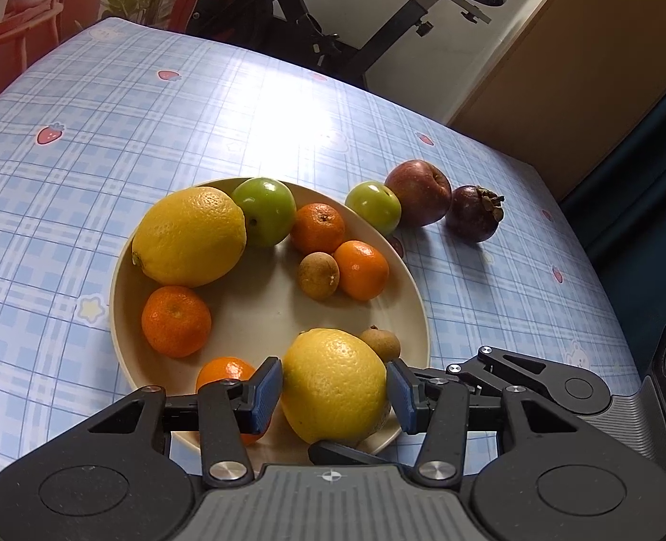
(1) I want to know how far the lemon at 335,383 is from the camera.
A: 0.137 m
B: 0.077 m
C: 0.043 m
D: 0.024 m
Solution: A
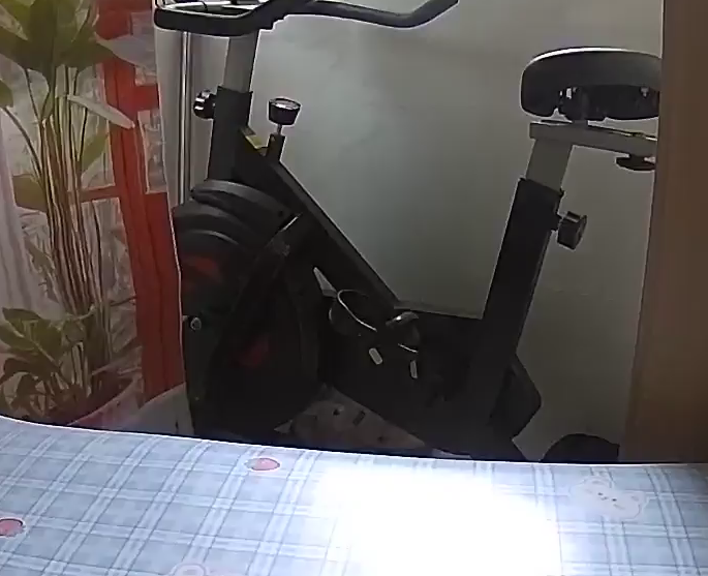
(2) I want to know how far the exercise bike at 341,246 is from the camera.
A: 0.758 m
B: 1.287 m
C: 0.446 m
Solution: B
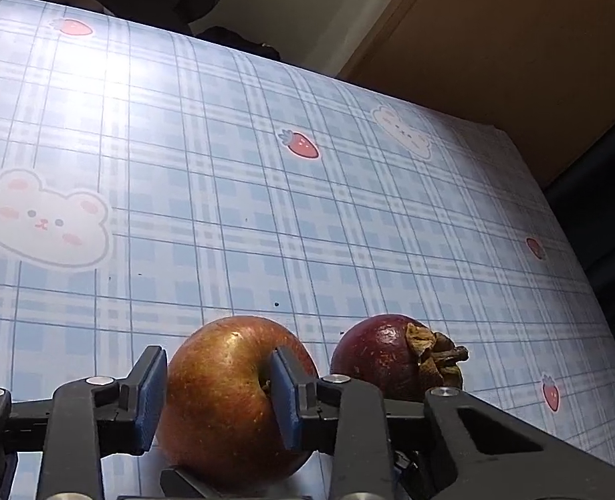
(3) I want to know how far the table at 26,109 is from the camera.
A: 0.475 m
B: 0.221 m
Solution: B
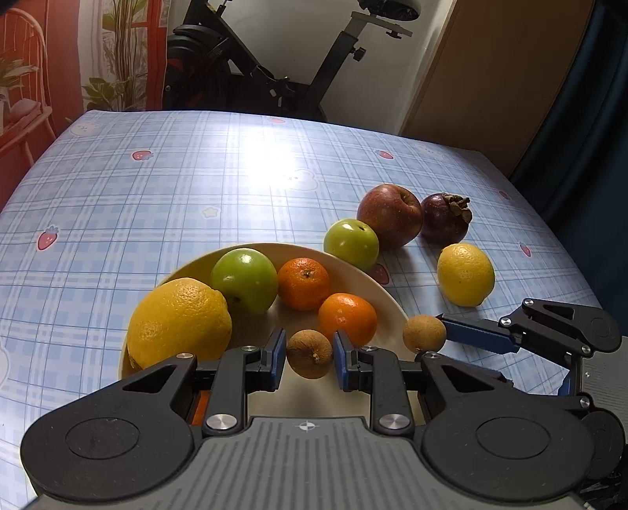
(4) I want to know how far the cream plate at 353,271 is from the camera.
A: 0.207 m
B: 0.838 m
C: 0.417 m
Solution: A
